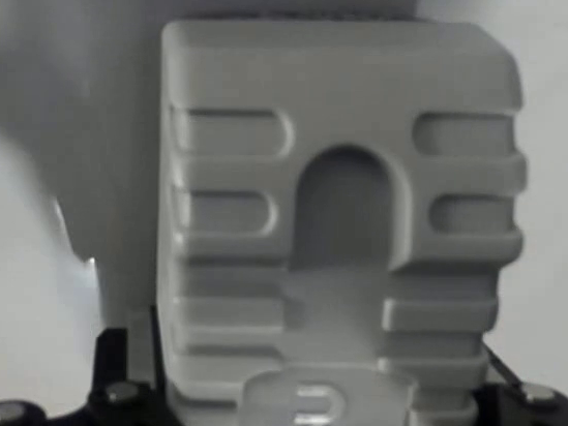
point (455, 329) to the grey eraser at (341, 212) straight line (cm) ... 2.9
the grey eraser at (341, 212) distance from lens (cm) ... 12.2
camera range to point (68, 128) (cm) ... 14.9
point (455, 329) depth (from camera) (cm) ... 12.9
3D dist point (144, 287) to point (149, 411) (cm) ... 7.4
